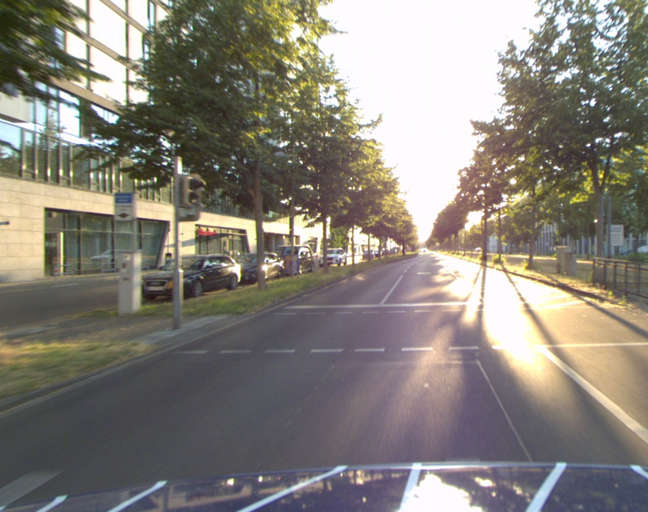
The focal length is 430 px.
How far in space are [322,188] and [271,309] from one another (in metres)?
11.2

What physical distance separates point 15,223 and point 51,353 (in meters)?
17.9

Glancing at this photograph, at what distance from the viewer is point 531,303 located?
11.1 metres

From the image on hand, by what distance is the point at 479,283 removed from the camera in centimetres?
1778

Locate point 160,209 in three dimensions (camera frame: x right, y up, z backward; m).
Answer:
(-10.93, 3.32, -33.48)

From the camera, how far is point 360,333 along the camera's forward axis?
8619 mm

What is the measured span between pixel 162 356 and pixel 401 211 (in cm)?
4638

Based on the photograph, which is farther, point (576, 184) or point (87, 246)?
point (87, 246)

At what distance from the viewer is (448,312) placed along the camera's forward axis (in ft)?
34.6

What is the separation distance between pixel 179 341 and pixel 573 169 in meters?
14.8

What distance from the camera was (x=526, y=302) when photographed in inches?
452

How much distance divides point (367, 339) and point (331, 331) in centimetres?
126

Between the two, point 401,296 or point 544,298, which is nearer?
point 544,298

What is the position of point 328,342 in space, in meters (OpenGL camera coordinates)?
(0.18, -1.59, -8.01)

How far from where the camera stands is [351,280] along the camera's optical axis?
23287 mm

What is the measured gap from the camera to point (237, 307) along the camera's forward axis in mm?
12788

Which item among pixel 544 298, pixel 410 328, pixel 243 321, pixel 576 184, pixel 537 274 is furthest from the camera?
pixel 537 274

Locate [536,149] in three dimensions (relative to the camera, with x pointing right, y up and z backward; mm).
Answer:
(7672, 3825, -14009)

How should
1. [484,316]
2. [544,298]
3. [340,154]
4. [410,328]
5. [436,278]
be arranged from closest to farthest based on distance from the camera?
[410,328], [484,316], [544,298], [436,278], [340,154]

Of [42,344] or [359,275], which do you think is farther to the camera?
[359,275]

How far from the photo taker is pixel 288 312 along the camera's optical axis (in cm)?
1216

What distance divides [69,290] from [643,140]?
73.0 ft

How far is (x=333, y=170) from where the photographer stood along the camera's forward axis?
75.7ft
